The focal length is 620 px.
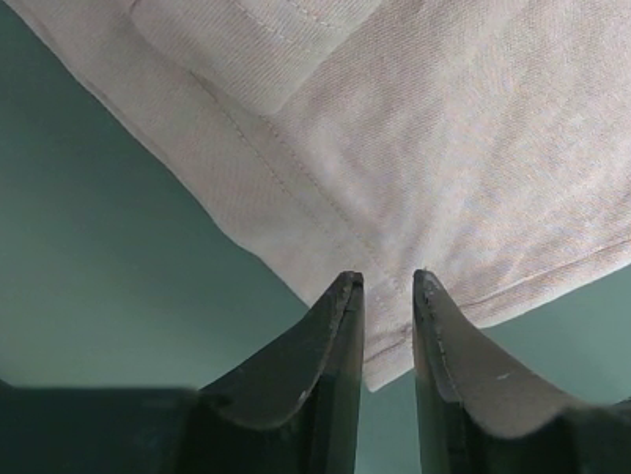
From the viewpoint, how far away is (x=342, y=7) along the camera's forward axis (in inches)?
4.49

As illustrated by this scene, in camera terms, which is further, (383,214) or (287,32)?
(383,214)

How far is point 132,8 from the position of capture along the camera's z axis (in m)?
0.118

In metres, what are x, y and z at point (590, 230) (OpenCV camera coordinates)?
(0.075, -0.002, 0.160)

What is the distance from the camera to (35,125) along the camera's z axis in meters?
0.156

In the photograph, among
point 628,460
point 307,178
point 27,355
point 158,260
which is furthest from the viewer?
point 27,355

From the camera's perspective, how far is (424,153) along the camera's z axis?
151 millimetres

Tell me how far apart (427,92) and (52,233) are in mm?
108

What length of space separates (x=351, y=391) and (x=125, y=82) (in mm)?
88

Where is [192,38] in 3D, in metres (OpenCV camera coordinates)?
(-0.023, -0.038, 0.119)

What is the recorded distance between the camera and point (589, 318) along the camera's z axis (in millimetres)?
184

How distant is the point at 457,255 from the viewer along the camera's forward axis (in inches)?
6.66

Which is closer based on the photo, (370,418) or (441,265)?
(441,265)

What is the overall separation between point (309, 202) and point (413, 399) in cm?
8.8

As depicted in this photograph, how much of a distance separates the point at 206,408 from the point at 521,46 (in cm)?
12.1

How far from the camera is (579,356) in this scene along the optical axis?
0.195 meters

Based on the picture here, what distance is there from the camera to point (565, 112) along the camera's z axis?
14.2 centimetres

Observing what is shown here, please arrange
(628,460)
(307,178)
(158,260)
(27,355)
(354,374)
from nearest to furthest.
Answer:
(628,460), (354,374), (307,178), (158,260), (27,355)

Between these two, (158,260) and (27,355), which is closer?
(158,260)

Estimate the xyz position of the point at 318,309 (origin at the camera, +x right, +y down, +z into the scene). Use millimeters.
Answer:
(1, 14, 117)

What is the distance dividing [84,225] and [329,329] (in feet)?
0.315

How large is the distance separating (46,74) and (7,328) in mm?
89

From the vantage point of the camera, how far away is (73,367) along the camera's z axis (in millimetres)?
208
